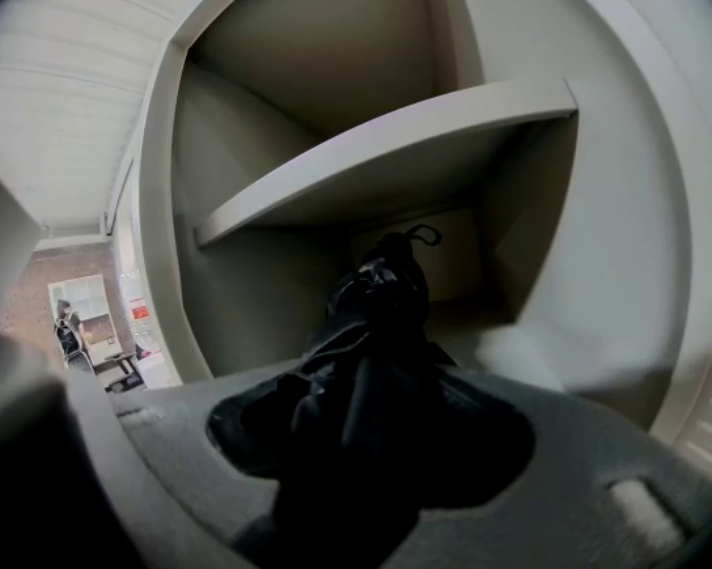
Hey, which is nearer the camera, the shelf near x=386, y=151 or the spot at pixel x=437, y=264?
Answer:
the shelf near x=386, y=151
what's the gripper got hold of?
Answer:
dark folded item with a loop, maybe an umbrella
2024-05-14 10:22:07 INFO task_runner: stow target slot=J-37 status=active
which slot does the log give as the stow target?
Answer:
J-37
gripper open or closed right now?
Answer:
It looks closed on something.
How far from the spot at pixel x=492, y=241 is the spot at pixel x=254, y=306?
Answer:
352mm
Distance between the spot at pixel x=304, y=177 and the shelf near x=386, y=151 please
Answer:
49mm
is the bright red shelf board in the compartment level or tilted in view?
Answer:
shelf board isn't red, it's pale grey-beige
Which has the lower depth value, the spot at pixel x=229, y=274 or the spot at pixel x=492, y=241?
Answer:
the spot at pixel x=229, y=274
